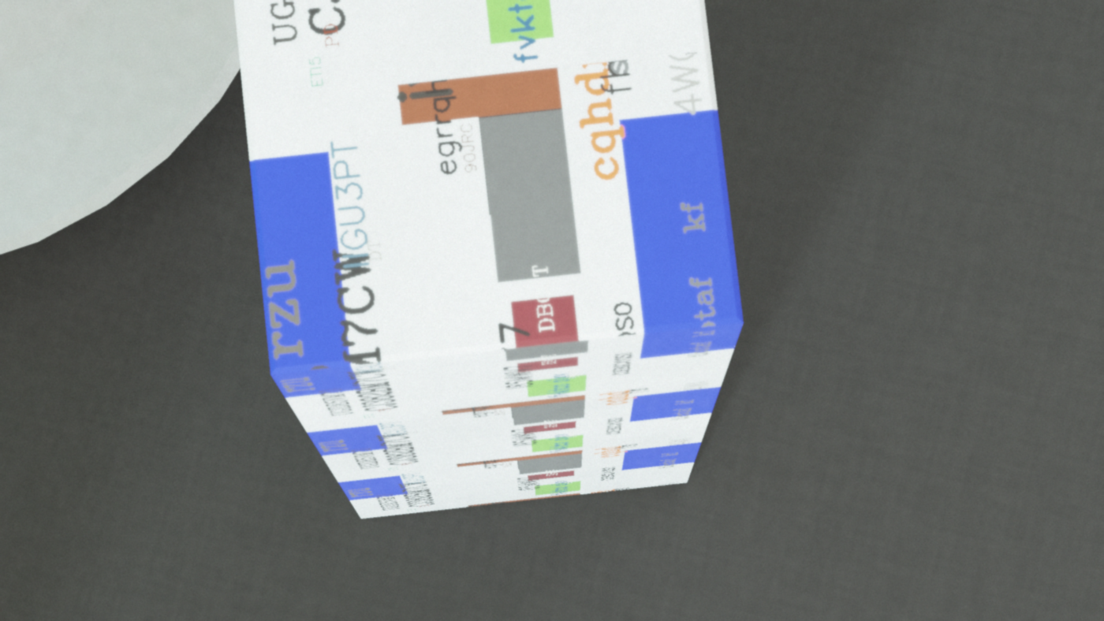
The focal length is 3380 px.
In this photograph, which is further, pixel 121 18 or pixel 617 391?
pixel 121 18

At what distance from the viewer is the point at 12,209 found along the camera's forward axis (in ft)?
2.221

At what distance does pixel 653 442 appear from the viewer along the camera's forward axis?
2.001ft

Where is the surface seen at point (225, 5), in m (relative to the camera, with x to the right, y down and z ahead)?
(-0.066, -0.062, 0.684)

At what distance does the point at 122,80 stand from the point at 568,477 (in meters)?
0.126

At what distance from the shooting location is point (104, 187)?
0.674m

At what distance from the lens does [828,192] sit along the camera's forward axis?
27.48 inches

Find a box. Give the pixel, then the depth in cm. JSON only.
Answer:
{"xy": [490, 241], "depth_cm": 47.6}

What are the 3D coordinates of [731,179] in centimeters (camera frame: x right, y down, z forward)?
(3.7, -2.7, 69.8)

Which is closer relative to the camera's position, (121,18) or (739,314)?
(739,314)

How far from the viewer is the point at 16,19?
0.700m

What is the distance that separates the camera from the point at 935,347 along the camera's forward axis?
69.3cm

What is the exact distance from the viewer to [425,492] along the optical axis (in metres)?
0.652

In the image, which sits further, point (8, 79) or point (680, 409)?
point (8, 79)

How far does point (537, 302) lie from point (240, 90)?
24.0cm

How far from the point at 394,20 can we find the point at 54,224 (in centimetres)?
20.8

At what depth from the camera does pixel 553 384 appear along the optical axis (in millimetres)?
518

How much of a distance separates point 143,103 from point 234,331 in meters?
0.051
